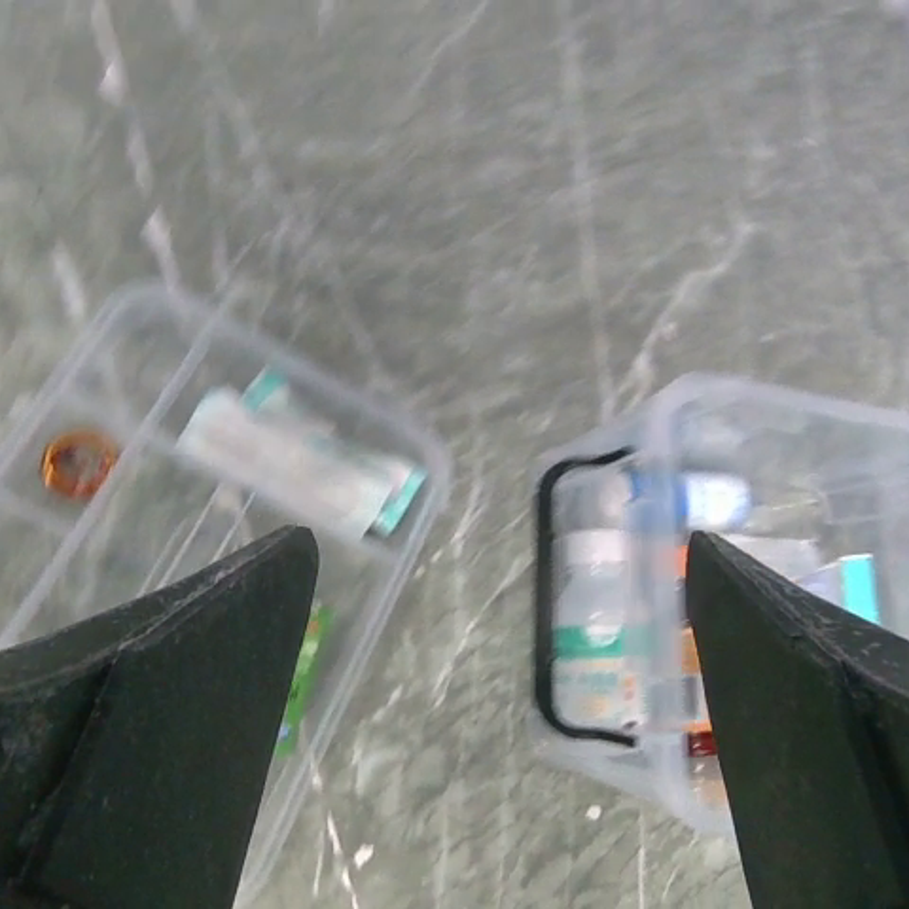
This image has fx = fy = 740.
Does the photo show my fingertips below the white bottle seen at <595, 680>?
no
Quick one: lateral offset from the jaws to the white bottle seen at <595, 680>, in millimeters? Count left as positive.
-28
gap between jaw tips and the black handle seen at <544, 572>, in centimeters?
22.6
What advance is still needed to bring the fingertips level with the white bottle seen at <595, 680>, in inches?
2.1
